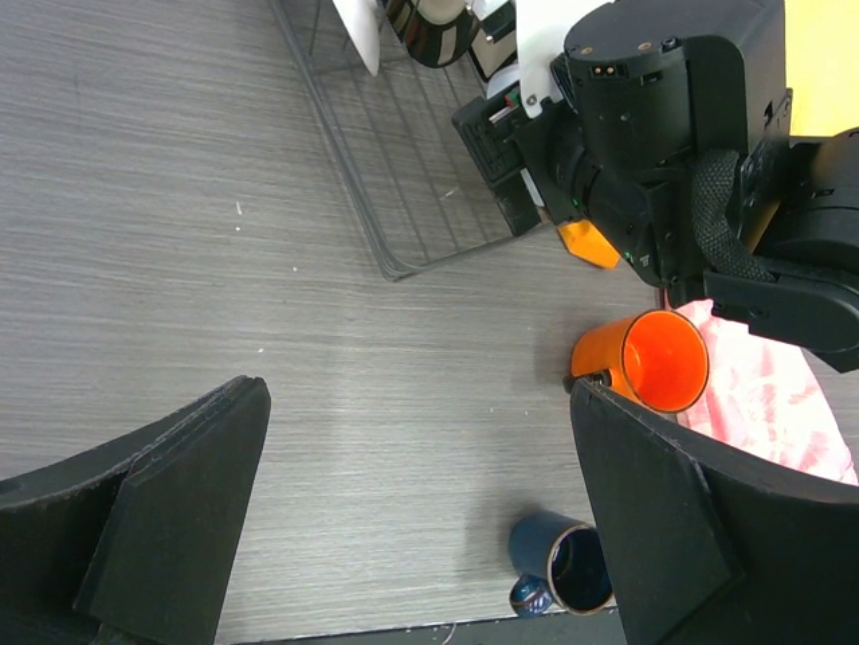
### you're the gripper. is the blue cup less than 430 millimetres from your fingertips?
yes

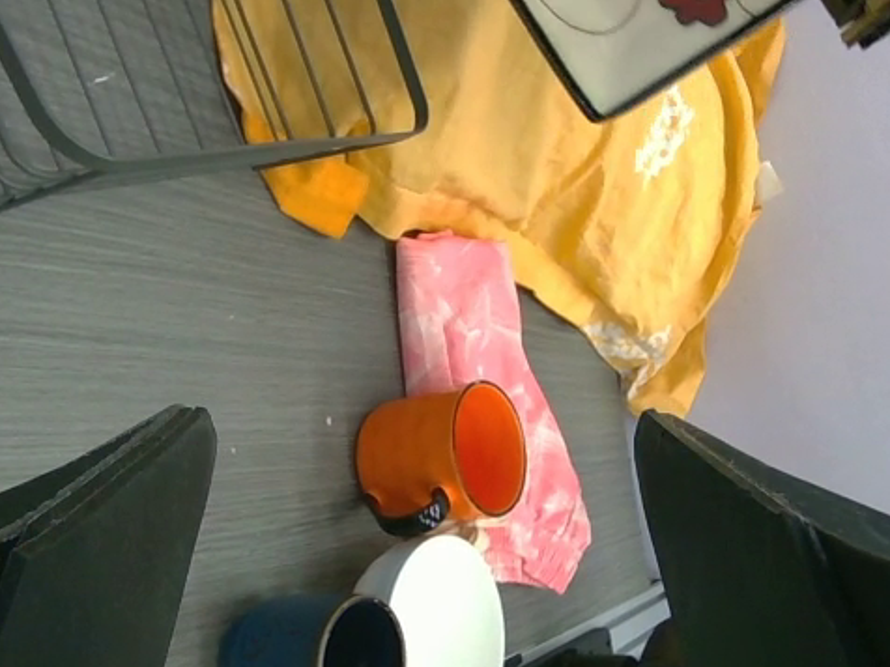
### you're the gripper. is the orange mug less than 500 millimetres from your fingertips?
yes

